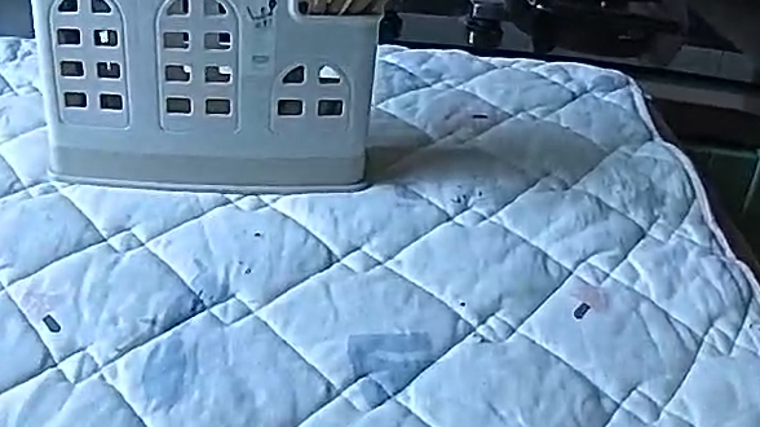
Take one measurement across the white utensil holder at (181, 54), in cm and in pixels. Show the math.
Real size ≈ 18.7 cm
Opposite edges: (40, 57), (375, 57)
Size in pixels = 375 − 40 = 335 px
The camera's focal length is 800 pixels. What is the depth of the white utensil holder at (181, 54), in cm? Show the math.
Depth = focal length × real size / size in pixels = 800 × 18.7 / 335 = 44.7 cm
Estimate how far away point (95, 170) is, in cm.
45.8
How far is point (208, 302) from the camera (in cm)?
37.9
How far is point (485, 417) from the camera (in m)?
0.32
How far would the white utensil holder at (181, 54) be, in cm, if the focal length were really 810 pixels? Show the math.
Depth = focal length × real size / size in pixels = 810 × 18.7 / 335 = 45.2 cm
